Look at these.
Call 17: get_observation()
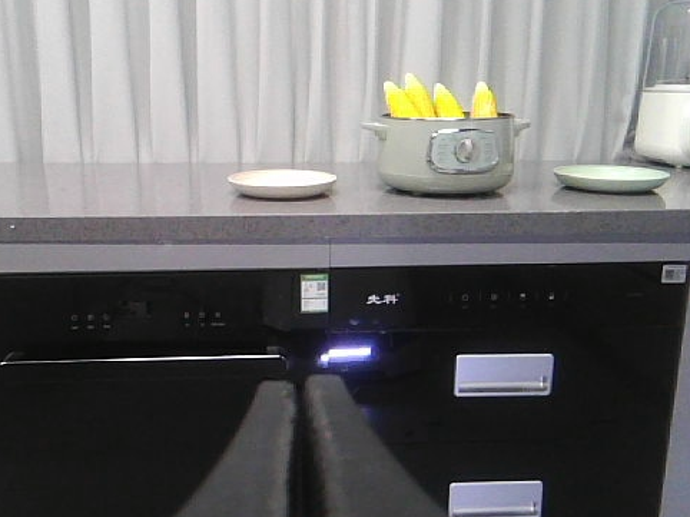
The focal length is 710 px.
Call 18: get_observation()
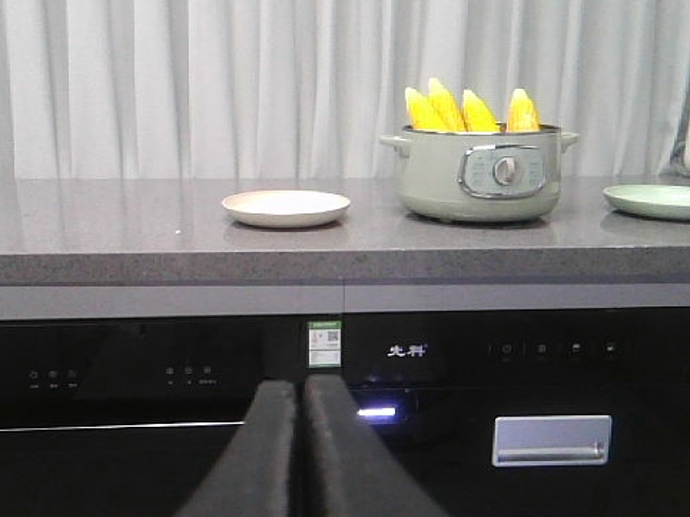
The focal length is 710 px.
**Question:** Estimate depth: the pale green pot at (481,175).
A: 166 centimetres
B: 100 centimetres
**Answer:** B

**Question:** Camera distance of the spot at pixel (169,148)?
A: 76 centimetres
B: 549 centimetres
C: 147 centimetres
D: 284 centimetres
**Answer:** C

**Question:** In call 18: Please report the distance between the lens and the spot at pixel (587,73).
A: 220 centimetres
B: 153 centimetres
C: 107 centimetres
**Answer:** B

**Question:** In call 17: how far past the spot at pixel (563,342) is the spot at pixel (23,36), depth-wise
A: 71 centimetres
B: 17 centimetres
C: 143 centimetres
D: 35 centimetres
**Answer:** D

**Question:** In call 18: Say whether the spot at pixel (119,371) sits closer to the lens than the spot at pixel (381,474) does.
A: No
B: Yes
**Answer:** A

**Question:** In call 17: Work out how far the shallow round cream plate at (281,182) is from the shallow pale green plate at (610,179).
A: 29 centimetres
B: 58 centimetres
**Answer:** B

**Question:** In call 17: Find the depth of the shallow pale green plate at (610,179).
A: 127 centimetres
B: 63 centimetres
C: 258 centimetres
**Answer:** A

